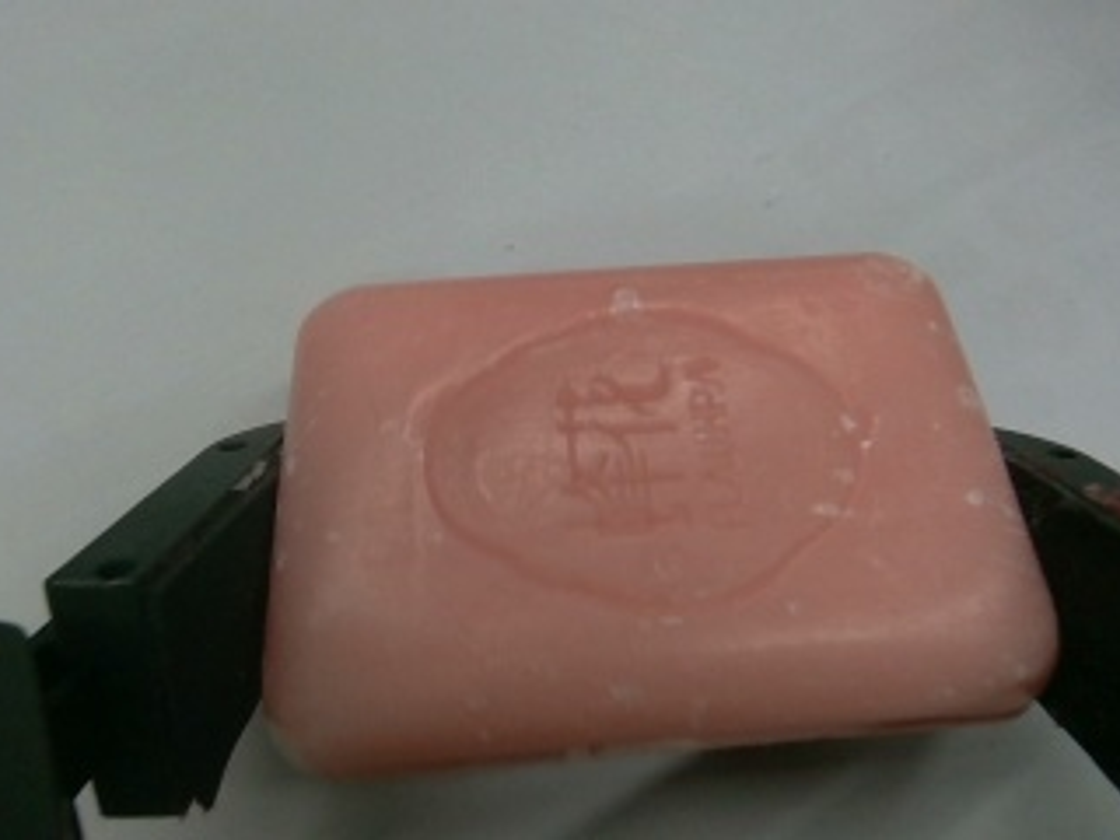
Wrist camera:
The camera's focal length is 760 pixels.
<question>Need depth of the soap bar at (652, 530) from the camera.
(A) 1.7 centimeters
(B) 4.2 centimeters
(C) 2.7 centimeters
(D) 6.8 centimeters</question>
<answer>D</answer>
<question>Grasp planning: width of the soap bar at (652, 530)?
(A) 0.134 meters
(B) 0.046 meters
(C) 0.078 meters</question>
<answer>B</answer>
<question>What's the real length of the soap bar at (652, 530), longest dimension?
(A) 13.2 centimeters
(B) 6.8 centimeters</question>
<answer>B</answer>
